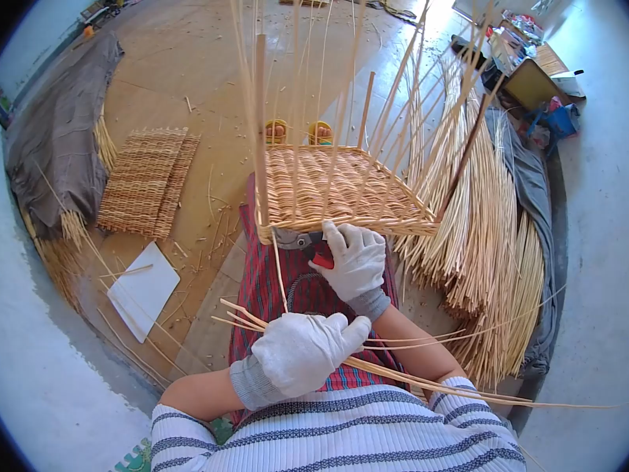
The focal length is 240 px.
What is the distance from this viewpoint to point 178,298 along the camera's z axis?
801mm

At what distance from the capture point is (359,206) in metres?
0.53

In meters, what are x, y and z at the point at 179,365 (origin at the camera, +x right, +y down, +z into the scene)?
(-0.531, 0.500, 0.733)

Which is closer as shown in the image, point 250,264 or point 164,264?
point 250,264

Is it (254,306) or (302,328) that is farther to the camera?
(254,306)

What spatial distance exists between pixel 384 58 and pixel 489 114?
852 millimetres

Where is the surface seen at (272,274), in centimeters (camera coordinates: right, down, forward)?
(-8.5, 7.9, 48.6)

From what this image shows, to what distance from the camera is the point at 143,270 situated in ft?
2.60

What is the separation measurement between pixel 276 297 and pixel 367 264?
0.20 meters

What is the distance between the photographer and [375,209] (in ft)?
1.73

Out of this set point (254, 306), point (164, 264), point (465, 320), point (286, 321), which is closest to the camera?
point (286, 321)

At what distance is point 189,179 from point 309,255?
0.77 metres

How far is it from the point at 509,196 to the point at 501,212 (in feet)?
0.60

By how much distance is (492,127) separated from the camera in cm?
118.8

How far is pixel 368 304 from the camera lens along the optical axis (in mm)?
382

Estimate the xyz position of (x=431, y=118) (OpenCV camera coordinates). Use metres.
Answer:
(0.650, -0.662, 1.133)

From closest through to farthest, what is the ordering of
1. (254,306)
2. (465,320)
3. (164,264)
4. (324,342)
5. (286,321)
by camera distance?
1. (324,342)
2. (286,321)
3. (254,306)
4. (164,264)
5. (465,320)

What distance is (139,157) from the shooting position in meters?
0.85

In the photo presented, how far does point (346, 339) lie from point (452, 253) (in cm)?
79.8

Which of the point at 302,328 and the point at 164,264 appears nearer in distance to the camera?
the point at 302,328

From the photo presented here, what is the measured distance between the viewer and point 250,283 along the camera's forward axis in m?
0.49

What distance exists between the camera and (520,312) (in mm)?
831

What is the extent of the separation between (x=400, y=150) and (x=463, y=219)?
0.44 meters
